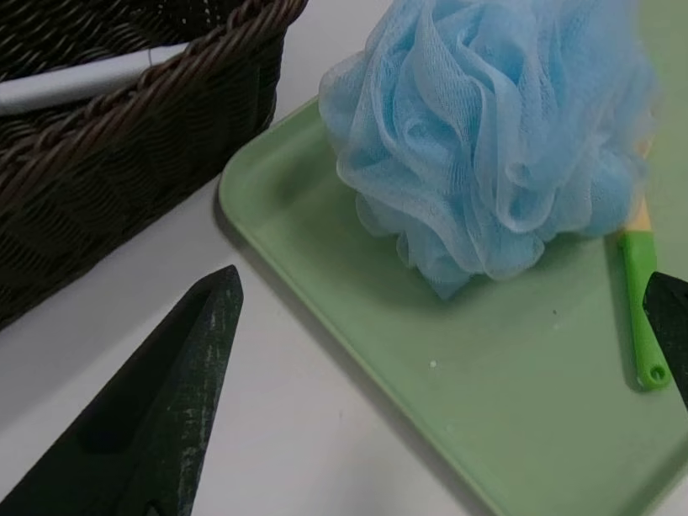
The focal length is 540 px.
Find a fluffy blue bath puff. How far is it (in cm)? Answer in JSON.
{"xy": [485, 108], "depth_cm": 18.8}
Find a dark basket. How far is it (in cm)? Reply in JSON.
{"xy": [7, 199], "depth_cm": 19.3}
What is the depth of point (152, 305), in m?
0.278
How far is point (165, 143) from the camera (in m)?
0.247
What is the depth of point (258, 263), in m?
0.284
